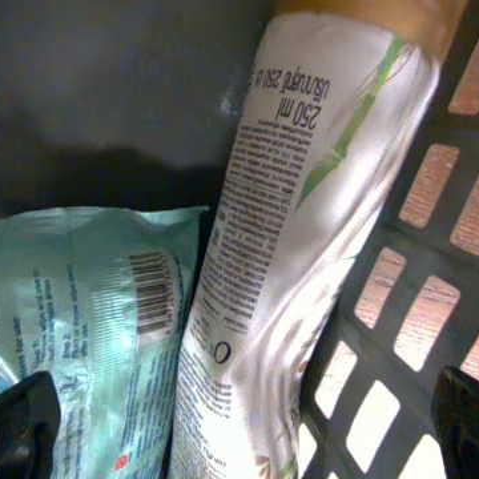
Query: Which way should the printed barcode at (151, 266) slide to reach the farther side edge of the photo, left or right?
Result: right
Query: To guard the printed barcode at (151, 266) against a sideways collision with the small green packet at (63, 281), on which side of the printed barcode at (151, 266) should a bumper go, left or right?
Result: left
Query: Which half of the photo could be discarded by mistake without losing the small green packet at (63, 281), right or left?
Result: right
